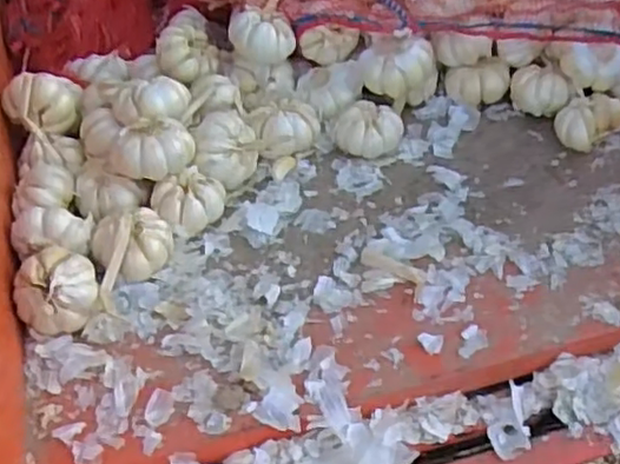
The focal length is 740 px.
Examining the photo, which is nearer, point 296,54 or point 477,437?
point 477,437

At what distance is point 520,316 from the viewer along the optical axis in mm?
531

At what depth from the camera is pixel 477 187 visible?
25.09 inches

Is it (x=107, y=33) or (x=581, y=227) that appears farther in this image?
(x=107, y=33)

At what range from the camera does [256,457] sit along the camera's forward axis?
18.80 inches

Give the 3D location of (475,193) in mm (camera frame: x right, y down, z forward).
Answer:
(141, -33, 632)

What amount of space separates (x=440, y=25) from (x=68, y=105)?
1.106 ft

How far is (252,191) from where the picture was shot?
640 mm

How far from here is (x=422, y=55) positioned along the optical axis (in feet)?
2.172

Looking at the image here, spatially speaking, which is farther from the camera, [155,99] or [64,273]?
[155,99]

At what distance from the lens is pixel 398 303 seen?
0.544 m

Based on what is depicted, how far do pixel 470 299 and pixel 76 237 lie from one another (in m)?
0.296

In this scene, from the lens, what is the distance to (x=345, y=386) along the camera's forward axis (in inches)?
19.32

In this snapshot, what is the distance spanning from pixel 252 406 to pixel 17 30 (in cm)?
46.7

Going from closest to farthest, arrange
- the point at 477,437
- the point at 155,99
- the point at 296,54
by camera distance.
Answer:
the point at 477,437
the point at 155,99
the point at 296,54

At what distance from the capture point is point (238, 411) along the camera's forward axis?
19.02 inches

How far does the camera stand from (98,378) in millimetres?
510

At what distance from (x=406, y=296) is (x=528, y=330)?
8.9cm

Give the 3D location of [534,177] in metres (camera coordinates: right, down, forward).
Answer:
(0.195, -0.047, 0.643)

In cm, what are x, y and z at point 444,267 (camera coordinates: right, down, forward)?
(10.3, 2.7, 56.5)

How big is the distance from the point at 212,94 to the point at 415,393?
1.040ft

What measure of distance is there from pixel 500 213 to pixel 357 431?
230mm

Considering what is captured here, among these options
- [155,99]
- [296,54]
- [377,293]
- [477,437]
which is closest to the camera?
[477,437]
